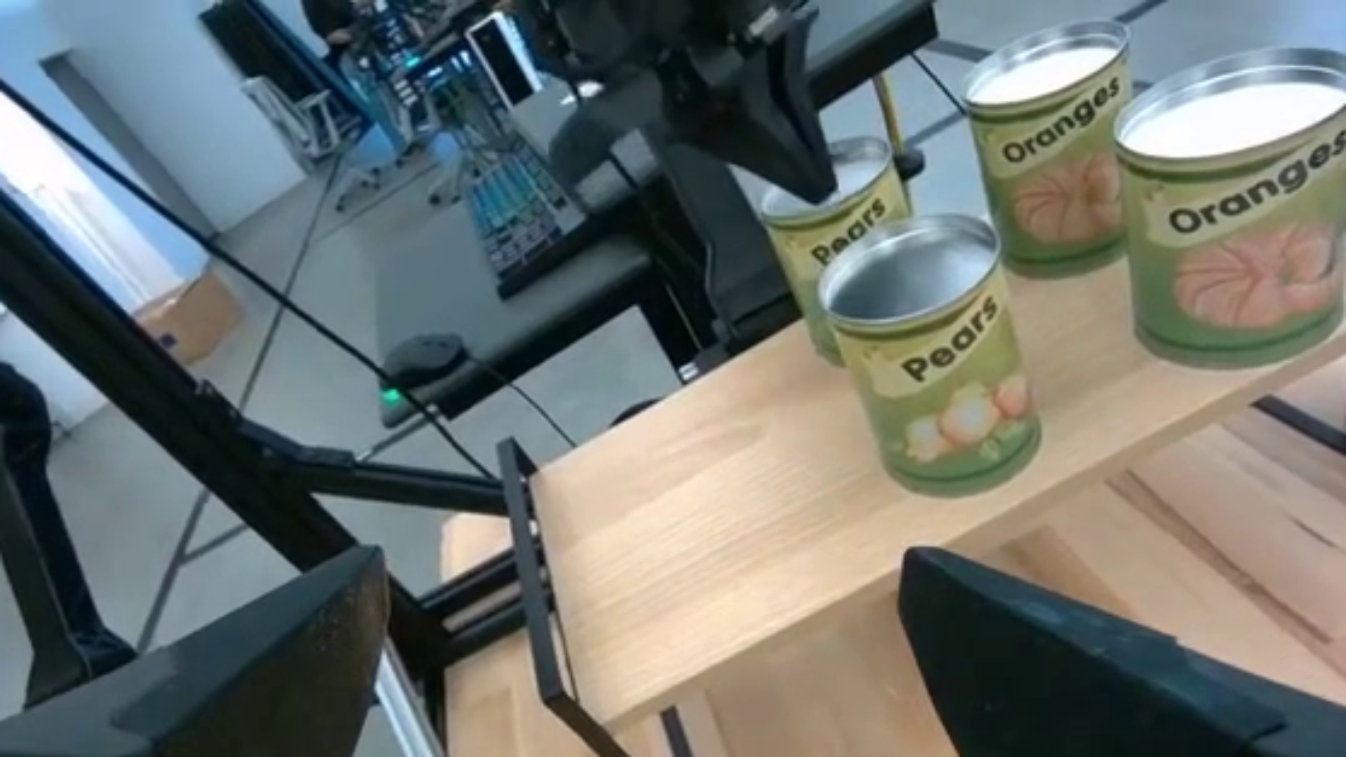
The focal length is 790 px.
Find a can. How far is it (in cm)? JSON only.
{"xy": [912, 289], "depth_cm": 29.3}
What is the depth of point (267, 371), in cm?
396.1
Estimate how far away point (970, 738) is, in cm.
9.2
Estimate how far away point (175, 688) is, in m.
0.066
